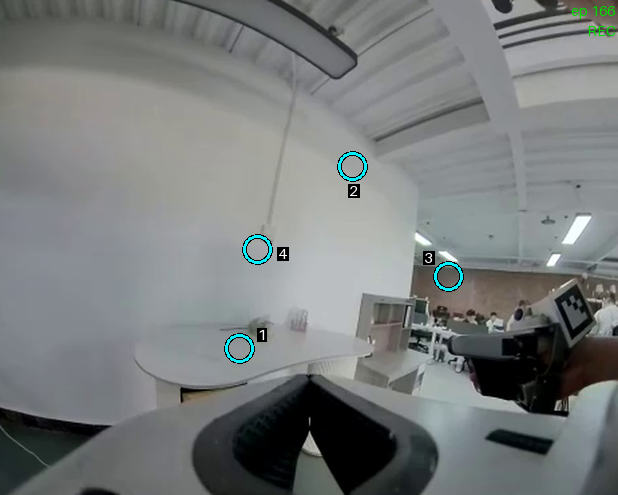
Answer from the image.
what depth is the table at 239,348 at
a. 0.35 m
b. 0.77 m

b

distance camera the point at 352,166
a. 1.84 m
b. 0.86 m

a

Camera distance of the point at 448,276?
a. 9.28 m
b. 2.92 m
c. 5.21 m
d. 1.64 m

c

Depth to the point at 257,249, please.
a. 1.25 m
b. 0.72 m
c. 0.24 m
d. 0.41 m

a

